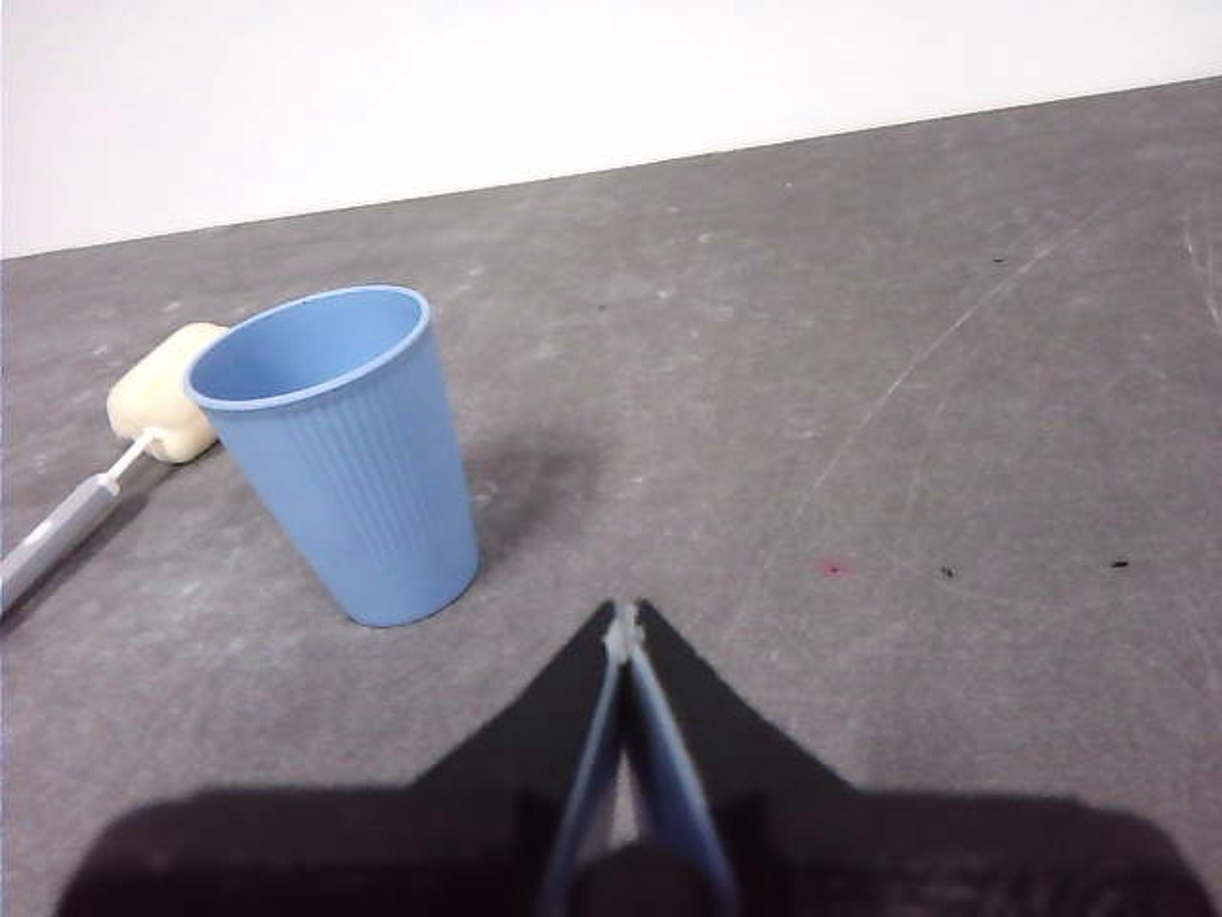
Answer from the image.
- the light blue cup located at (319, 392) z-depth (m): 0.25
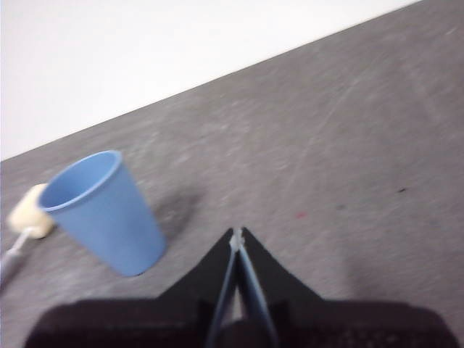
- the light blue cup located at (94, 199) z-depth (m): 0.26
